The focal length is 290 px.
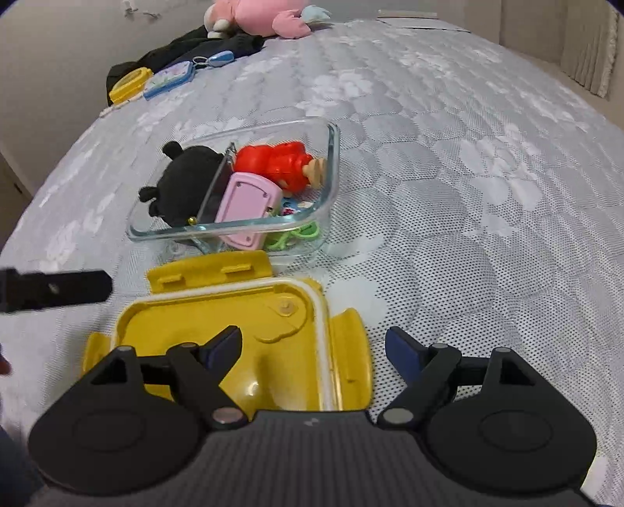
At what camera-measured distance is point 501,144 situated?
28.7cm

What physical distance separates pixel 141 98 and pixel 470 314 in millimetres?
952

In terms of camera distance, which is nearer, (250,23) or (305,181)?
(305,181)

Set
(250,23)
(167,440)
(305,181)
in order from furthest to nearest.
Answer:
(250,23)
(305,181)
(167,440)

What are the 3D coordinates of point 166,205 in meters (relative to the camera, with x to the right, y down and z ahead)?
(-0.130, -0.053, 0.236)

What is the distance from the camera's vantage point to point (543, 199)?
0.751 ft

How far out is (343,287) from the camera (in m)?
0.21

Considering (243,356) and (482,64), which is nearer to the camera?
(243,356)

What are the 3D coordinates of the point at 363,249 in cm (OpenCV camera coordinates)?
(4.2, -1.2, 23.1)

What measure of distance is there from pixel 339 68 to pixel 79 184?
0.56 meters

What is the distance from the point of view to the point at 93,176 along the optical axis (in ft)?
1.37

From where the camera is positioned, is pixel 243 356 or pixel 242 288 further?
pixel 242 288

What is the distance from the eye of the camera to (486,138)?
0.30 meters

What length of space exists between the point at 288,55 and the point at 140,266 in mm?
643

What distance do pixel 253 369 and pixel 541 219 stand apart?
0.29 metres

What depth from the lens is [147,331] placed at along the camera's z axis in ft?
0.71

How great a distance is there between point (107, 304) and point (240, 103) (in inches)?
15.72

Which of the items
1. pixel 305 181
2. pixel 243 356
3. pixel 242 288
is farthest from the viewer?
pixel 305 181

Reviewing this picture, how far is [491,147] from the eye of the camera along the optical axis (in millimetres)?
285

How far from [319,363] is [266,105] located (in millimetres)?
414

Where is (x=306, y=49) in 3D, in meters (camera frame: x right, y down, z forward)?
(-0.012, -0.579, 0.629)

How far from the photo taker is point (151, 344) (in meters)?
0.21

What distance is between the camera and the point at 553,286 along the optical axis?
179 mm
